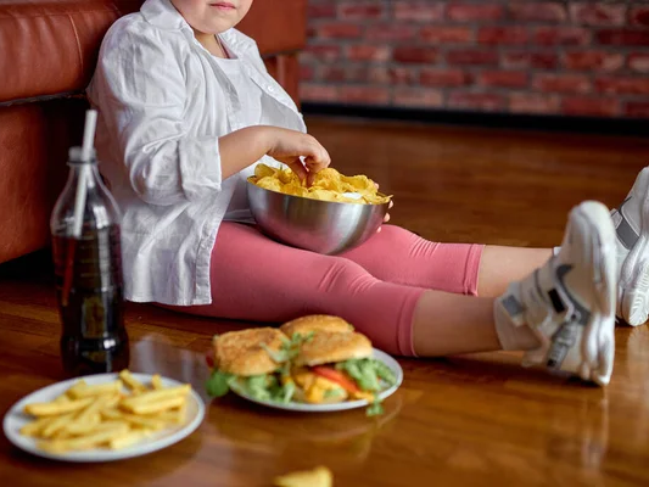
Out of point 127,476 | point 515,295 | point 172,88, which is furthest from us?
point 172,88

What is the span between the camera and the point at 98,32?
1576 mm

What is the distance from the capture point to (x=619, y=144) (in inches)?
131

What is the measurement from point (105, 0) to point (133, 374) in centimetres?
75

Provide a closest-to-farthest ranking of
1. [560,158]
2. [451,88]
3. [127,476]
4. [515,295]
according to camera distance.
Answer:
[127,476] < [515,295] < [560,158] < [451,88]

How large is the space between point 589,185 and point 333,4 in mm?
1602

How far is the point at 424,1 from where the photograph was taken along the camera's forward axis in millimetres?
3667

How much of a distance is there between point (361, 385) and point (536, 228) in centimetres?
117

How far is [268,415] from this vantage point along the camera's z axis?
1.17 metres

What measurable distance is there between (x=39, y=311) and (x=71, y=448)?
61cm

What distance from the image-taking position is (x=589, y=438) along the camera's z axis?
1125mm

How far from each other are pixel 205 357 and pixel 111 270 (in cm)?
21

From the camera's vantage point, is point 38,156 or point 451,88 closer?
point 38,156

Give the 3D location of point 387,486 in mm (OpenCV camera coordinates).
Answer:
(69, 265, 1009)

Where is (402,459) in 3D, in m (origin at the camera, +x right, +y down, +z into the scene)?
(0.09, 0.25, 1.07)

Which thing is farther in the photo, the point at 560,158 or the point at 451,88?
the point at 451,88

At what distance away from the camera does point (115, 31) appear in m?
1.50

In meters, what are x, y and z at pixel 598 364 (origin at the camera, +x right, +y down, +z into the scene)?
(0.35, 0.16, 1.20)

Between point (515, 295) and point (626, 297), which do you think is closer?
point (515, 295)

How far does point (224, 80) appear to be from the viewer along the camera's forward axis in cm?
161

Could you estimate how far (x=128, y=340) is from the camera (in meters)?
1.33

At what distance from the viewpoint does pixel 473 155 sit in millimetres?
3159

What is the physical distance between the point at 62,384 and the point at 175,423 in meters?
0.18
